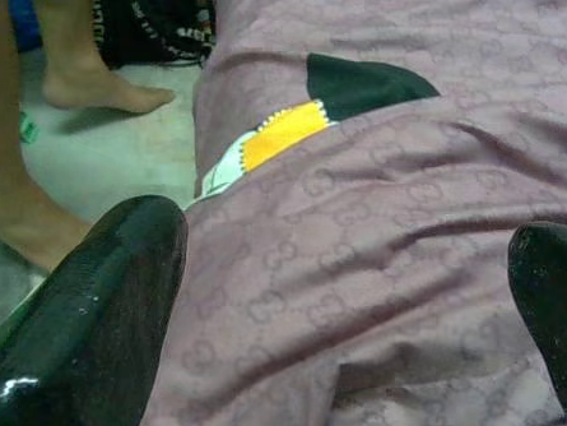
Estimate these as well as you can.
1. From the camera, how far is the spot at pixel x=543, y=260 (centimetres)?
About 8.7 centimetres
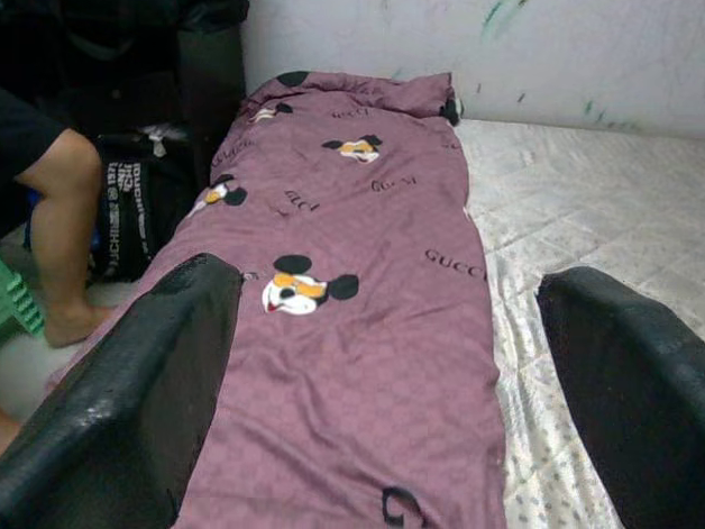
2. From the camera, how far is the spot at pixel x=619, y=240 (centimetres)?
About 80.1 centimetres
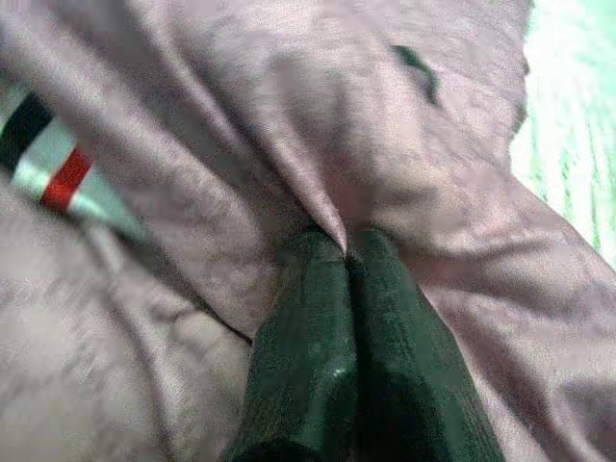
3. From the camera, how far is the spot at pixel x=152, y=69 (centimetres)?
About 8.6 centimetres
